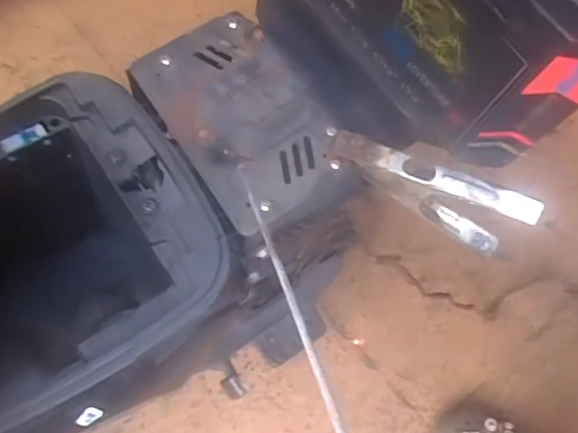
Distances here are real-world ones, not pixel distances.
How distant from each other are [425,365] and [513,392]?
0.171 m

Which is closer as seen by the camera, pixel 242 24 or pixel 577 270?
pixel 242 24

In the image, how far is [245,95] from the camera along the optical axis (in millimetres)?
567

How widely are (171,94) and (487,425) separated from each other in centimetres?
85.9

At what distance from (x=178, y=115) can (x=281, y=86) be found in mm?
107

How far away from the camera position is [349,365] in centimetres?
108.7

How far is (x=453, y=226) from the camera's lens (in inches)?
23.30

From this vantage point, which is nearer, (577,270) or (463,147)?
(463,147)

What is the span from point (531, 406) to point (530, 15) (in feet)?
3.053

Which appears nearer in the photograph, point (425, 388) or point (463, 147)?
point (463, 147)

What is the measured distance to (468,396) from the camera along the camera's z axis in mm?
1090

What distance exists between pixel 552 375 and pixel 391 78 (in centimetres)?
83.2

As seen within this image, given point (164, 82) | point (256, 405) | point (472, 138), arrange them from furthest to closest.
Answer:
point (256, 405)
point (164, 82)
point (472, 138)

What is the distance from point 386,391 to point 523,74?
2.665ft

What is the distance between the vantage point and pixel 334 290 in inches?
44.61

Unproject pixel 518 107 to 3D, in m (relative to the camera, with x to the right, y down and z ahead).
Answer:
(0.168, -0.080, 0.421)

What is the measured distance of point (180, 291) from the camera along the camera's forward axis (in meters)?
0.505

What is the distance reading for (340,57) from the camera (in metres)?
0.579

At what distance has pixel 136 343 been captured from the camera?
496mm

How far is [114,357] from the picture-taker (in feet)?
1.620

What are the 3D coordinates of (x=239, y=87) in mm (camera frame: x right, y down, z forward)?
(-49, -128, 569)

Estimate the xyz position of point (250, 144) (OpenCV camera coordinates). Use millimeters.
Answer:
(-37, -69, 554)

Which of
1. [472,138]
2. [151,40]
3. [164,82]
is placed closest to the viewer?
[472,138]
